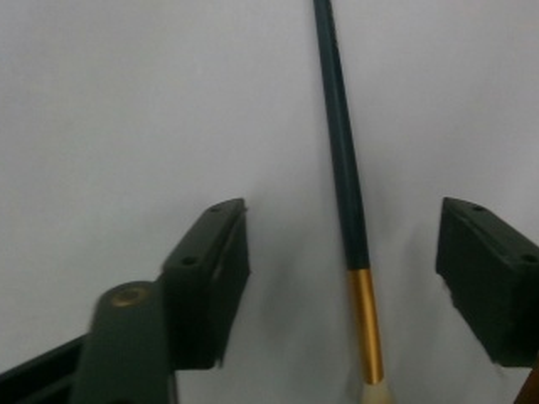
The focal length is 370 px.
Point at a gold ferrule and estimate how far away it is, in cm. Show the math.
Pixel: (359, 276)
Edge pixels: (358, 269), (376, 382)
Size in pixels = sqrt((376 - 358)**2 + (382 - 269)**2) = 114 px
Actual size ~ 3.7 cm
Distance from the camera = focal length * actual size / size in pixels = 370 * 3.7 / 114 = 12.0 cm
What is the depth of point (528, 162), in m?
0.14
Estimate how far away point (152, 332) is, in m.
0.06
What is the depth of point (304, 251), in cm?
11.9
